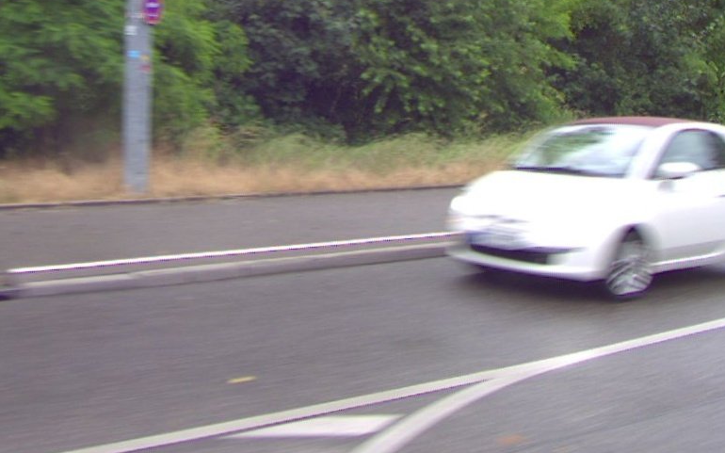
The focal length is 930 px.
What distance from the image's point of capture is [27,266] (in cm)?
758

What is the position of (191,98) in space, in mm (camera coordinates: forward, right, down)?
(16403, -3080, -2204)

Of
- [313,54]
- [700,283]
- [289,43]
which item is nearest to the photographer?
[700,283]

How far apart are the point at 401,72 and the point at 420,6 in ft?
5.59

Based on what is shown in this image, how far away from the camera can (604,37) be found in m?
30.4

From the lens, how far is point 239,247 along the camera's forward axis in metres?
8.92

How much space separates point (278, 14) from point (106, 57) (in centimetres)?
803

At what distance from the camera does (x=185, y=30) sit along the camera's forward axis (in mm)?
14666

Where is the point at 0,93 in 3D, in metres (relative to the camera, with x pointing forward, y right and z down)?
(12.55, -5.15, -1.78)

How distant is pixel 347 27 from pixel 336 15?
934mm

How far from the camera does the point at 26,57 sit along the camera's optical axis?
12.5m

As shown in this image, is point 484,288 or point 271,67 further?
point 271,67

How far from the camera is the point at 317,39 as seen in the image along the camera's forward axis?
1927cm

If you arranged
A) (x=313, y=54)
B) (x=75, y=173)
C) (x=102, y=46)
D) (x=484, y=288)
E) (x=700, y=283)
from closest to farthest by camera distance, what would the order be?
1. (x=484, y=288)
2. (x=700, y=283)
3. (x=75, y=173)
4. (x=102, y=46)
5. (x=313, y=54)

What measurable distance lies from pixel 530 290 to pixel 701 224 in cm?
172

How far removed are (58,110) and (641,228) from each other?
1037 cm

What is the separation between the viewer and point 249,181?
12.7 meters

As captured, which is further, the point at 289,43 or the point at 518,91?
the point at 518,91

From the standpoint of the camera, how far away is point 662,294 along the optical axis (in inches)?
330

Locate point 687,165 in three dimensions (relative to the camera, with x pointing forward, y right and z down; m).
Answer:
(8.83, 2.88, -0.56)

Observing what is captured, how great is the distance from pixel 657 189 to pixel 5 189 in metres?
7.26

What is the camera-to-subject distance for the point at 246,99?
62.4 ft

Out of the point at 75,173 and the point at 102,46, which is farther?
the point at 102,46
